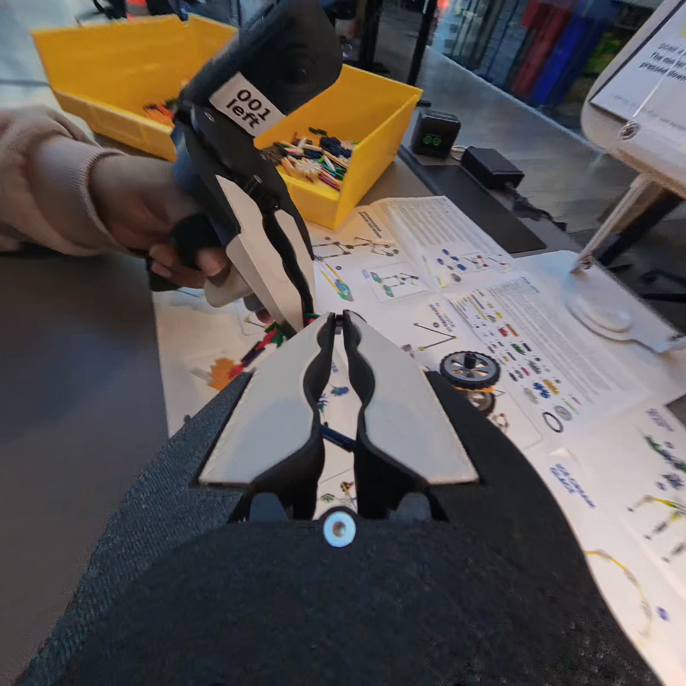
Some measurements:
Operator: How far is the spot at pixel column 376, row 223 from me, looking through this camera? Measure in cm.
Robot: about 39.7 centimetres
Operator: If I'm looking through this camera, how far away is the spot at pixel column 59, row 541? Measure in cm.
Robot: about 16.6 centimetres
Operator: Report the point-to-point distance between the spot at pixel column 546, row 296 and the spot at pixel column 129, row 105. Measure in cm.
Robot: about 68.3 centimetres
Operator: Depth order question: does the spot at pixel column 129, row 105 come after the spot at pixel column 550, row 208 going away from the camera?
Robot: no
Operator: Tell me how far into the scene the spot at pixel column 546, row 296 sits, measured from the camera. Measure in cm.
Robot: about 35.7 centimetres
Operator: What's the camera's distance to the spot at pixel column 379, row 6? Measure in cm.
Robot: about 290.0 centimetres
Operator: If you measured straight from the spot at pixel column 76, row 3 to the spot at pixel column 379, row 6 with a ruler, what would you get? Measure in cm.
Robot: about 313.6 centimetres
